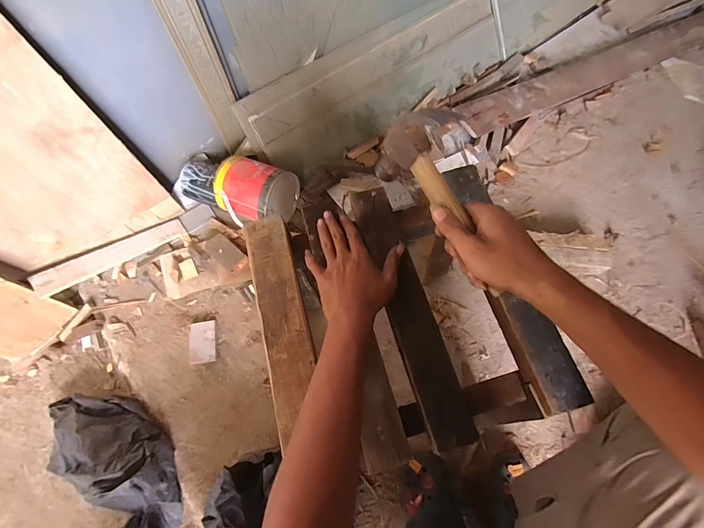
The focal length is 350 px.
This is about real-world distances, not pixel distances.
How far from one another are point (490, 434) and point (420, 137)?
0.662 metres

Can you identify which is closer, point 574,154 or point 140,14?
point 140,14

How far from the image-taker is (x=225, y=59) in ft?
2.722

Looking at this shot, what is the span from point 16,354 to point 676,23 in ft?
7.400

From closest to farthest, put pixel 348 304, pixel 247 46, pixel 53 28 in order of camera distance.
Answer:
pixel 348 304 < pixel 53 28 < pixel 247 46

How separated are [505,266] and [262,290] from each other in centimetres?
31.3

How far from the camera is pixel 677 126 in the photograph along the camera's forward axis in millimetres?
1052

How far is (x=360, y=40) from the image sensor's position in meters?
0.948

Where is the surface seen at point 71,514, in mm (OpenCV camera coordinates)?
(-590, 527, 735)

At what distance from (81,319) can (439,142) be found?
1.085 meters

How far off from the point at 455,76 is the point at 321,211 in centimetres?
85.5

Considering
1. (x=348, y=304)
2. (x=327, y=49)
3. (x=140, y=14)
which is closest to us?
(x=348, y=304)

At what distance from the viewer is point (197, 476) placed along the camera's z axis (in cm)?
74.2

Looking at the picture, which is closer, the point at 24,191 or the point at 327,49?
the point at 24,191

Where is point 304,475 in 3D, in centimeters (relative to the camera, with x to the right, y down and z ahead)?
(-3.8, 16.8, 27.8)

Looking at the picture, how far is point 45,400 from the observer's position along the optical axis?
842 mm

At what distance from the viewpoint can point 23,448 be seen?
2.646 ft

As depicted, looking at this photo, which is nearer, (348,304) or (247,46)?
(348,304)

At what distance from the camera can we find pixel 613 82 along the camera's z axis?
1133mm

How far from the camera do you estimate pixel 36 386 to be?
853mm

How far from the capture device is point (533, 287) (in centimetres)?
31.7

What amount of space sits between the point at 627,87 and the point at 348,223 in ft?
3.984

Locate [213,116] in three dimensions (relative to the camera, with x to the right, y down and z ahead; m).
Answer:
(-0.355, -0.380, 0.897)
